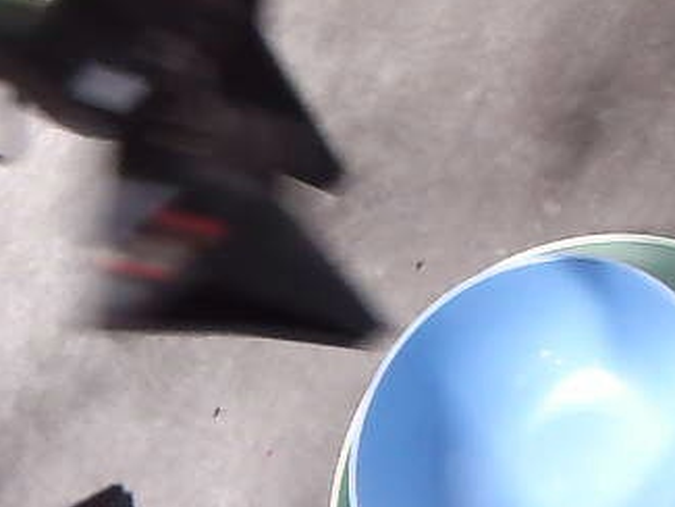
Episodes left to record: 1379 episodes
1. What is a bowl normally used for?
A bowl is normally used for holding food or liquids.
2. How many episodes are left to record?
There are 1379 episodes left to record.
3. From where this photo was taken, how far away is pixel (418, 433)? Reply in plain English.
From the viewpoint of this photo, pixel (418, 433) is 13.8 inches away.
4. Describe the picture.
A blurry black gripper-like object with red marks is at the upper left, and a shiny blue bowl with a green one behind or under it is at the lower right, on a greyish surface.
5. Tell me which of pixel (117, 127) and the bowl @ (534, 445) is more distant from the lens. Reply in plain English.
Given pixel (117, 127) and the bowl @ (534, 445), the farther one from the lens is the bowl @ (534, 445).
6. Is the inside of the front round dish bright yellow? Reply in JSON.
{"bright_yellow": false, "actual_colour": "blue"}
7. Measure the straight-line distance from the bowl @ (534, 445) to pixel (418, 433). Reply in plain English.
The distance from the bowl @ (534, 445) to pixel (418, 433) is 1.9 inches.
8. Find the distance between pixel (632, 171) and the camera. Reply in plain English.
Pixel (632, 171) has a depth from the camera of 15.6 inches.
